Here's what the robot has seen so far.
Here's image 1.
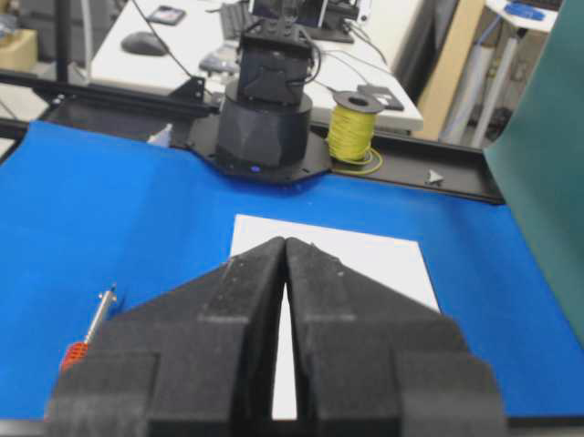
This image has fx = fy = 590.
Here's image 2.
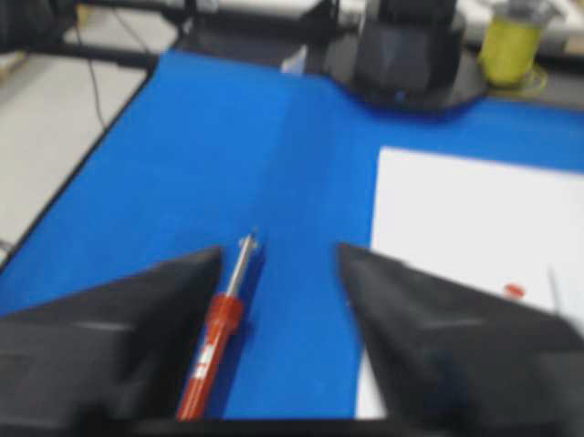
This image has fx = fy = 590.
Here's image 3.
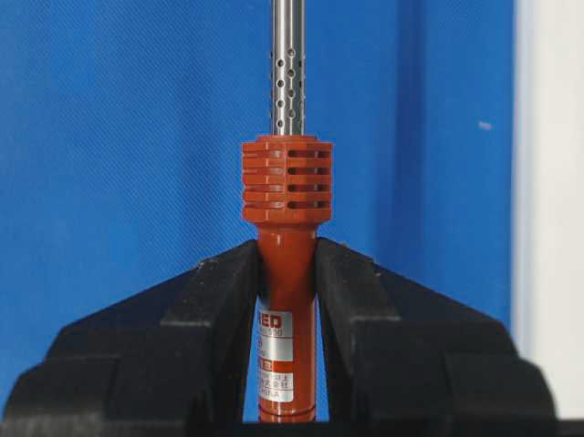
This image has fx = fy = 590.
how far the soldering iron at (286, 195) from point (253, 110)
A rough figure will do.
The segment joining the soldering iron at (286, 195) and point (253, 110) has a length of 87 mm.
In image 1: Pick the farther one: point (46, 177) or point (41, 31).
Of point (46, 177) and point (41, 31), the one farther from the camera is point (41, 31).
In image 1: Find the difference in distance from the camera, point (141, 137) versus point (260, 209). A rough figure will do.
The depth of point (141, 137) exceeds that of point (260, 209) by 122 mm.
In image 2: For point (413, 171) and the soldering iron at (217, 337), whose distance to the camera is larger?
Given point (413, 171) and the soldering iron at (217, 337), the farther one from the lens is point (413, 171).
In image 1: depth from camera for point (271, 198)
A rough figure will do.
Relative to the camera, point (271, 198) sits at a depth of 755 mm.
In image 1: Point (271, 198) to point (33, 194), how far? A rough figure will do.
Measured in 3D, the distance from point (271, 198) to point (33, 194) is 280 mm.
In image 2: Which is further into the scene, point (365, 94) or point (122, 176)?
Checking point (365, 94) against point (122, 176), the farther from the camera turns out to be point (365, 94).
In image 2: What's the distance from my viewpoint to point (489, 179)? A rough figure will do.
From where the picture was taken, point (489, 179) is about 576 mm away.
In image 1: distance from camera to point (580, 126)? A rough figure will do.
The picture puts point (580, 126) at a depth of 654 mm.
